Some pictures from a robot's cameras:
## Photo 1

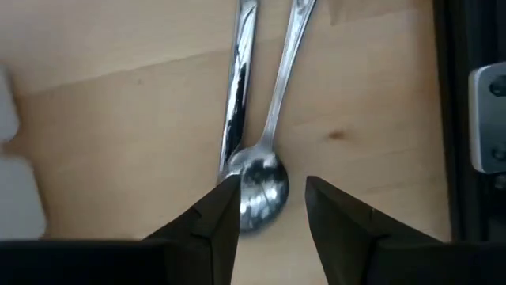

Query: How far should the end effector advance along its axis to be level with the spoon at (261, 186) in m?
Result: 0.031
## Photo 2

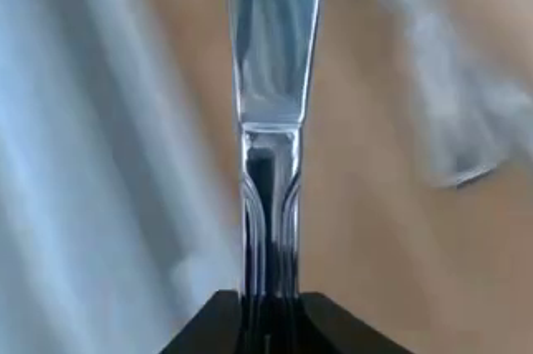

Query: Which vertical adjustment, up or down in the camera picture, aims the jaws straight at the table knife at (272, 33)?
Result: up
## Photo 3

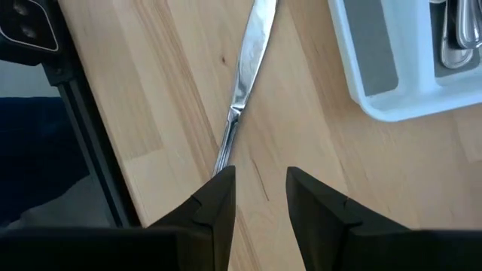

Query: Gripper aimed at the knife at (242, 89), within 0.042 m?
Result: Yes.
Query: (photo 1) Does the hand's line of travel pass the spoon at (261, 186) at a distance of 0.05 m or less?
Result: Yes.
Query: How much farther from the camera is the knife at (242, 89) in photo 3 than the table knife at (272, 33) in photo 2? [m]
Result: 0.109
